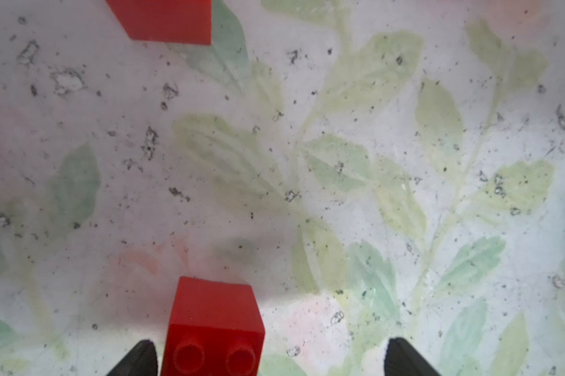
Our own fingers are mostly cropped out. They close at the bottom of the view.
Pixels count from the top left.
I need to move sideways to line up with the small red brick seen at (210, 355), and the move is 2.0 centimetres left.
